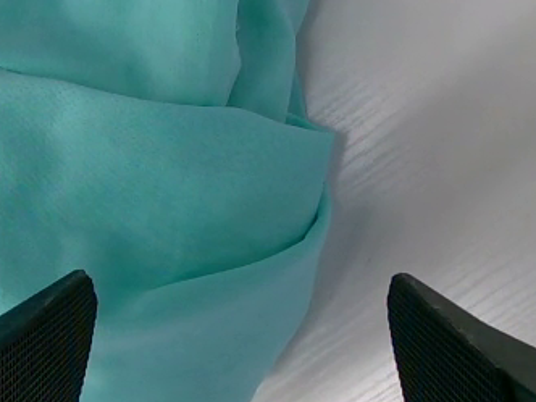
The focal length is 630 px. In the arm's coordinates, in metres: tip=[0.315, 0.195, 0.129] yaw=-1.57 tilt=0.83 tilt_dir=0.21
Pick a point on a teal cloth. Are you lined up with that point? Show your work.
Teal cloth: pixel (58, 92)
Going straight down, the gripper lands at: (285, 250)
Offset right in the picture ≈ -0.059 m
Offset up in the picture ≈ 0.049 m
Picture right, in the arm's axes = (cos(yaw), sin(yaw)) = (cos(-1.57), sin(-1.57)) = (0.001, -1.000)
Picture up, in the arm's axes = (-sin(yaw), cos(yaw)) = (1.000, 0.001)
Move = offset right × picture right + offset up × picture up = -0.059 × (0.001, -1.000) + 0.049 × (1.000, 0.001) = (0.049, 0.059) m
Target = tip + move = (0.315, 0.195) + (0.049, 0.059) = (0.364, 0.254) m
Distance to move = √(0.049² + 0.059²) = 0.077 m
Lined up (within 0.02 m)? 0.077 ≥ 0.02, so no
